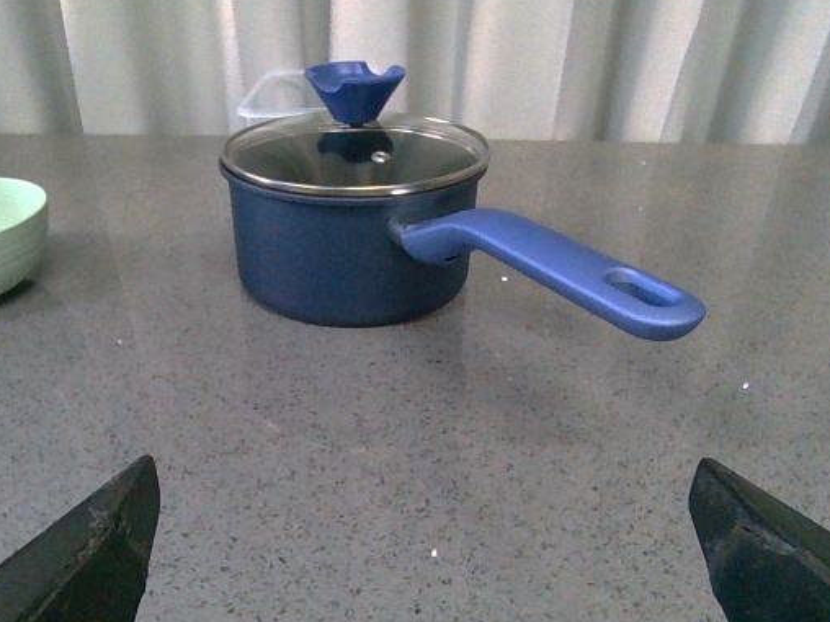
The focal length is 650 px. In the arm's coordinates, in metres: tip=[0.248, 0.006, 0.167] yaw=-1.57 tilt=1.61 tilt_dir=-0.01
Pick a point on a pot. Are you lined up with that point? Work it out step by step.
Pot: at (342, 240)
Going straight down, the gripper lands: below the picture
Gap right in the picture ~ -0.018 m
Gap up in the picture ~ 0.264 m
Picture right, in the arm's axes = (cos(yaw), sin(yaw)) = (cos(-1.57), sin(-1.57)) = (0.001, -1.000)
Picture up, in the arm's axes = (-sin(yaw), cos(yaw)) = (1.000, 0.001)
Move = gap right * picture right + gap up * picture up = -0.018 * (0.001, -1.000) + 0.264 * (1.000, 0.001) = (0.264, 0.018) m
Goal = tip + move = (0.248, 0.006) + (0.264, 0.018) = (0.512, 0.024) m
Distance to move = sqrt(0.264**2 + 0.018**2) = 0.265 m
Lined up (within 0.02 m)? 0.265 >= 0.02, so no
